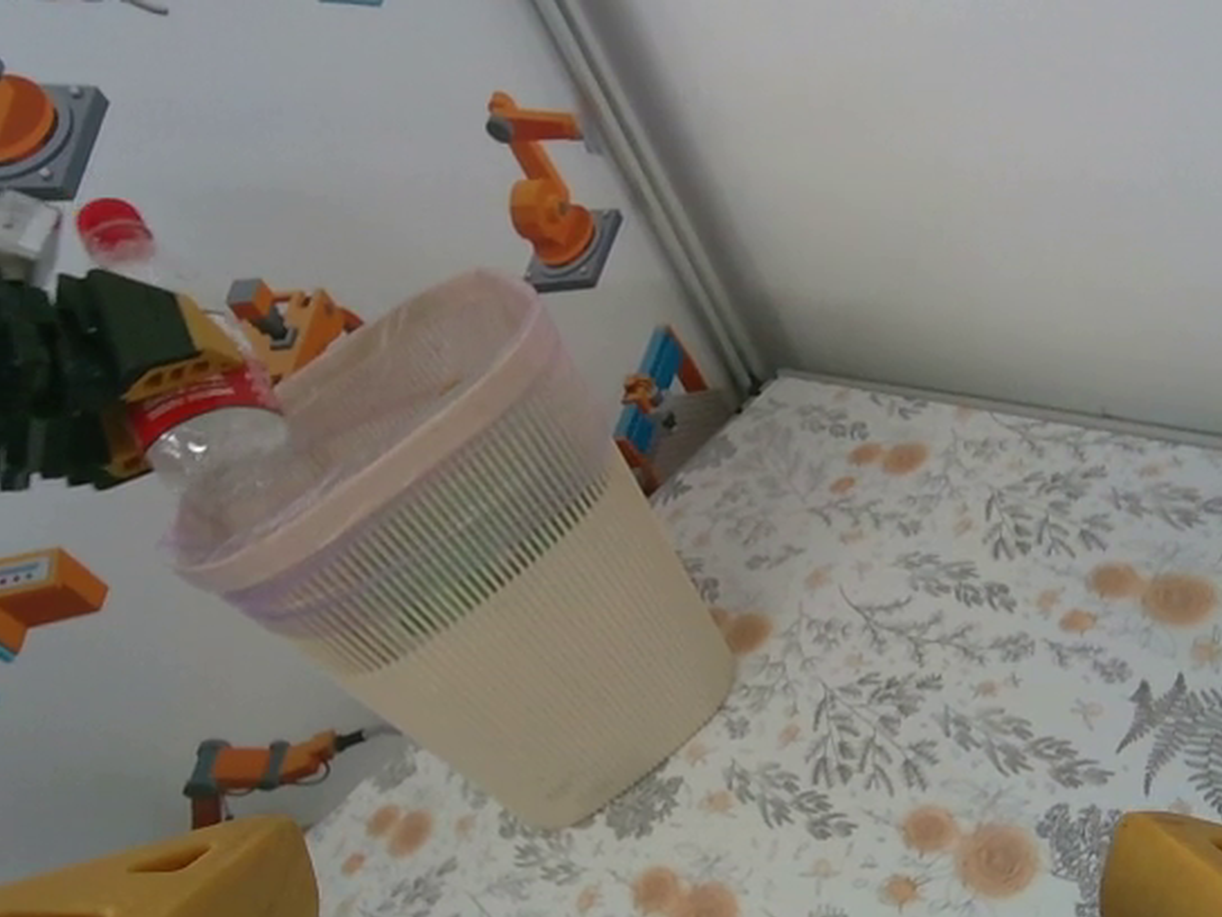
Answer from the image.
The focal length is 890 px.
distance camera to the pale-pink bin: 51.5cm
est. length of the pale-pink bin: 37.1cm
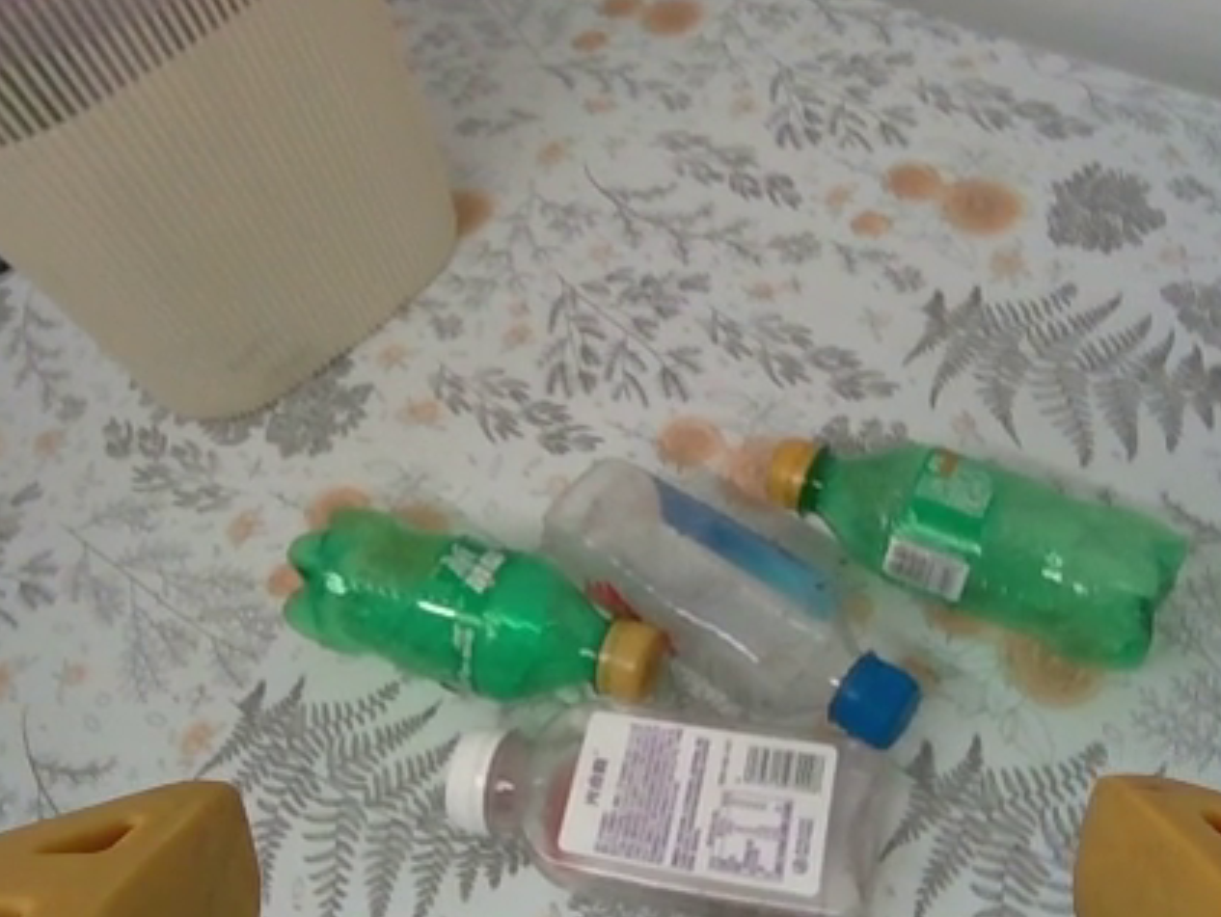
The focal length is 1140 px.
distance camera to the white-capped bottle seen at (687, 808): 40.0cm
